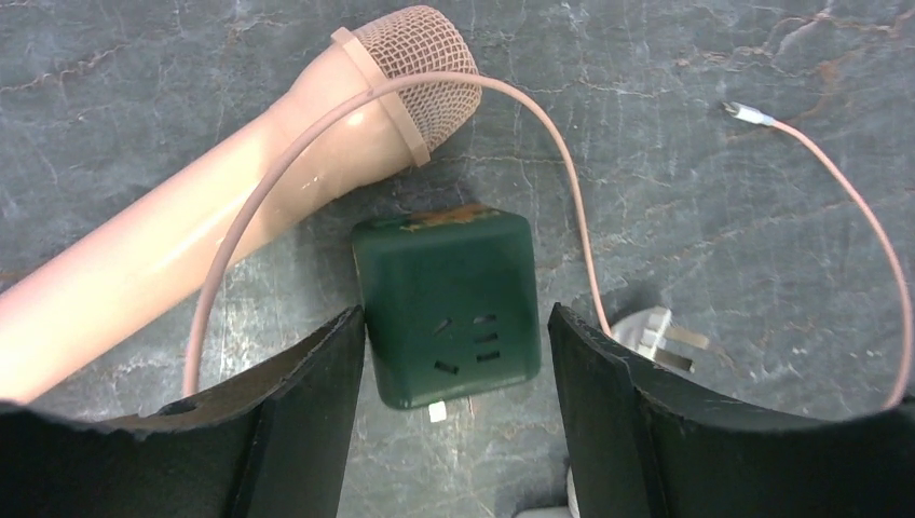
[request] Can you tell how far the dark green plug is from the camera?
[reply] Approx. 5.6 inches
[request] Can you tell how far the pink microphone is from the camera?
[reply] Approx. 5.6 inches
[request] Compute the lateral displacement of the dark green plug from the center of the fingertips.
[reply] Left 0.2 inches
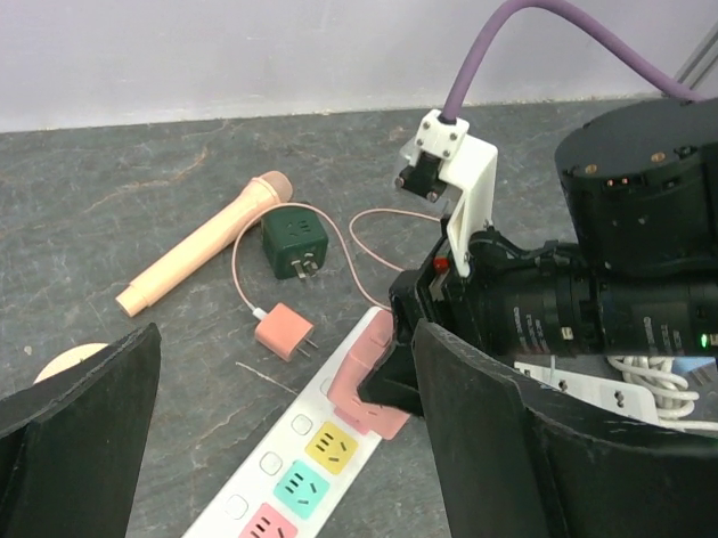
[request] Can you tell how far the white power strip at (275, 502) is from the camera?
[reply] Approx. 15.1 inches
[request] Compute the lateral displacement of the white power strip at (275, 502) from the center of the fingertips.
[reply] Left 0.5 inches
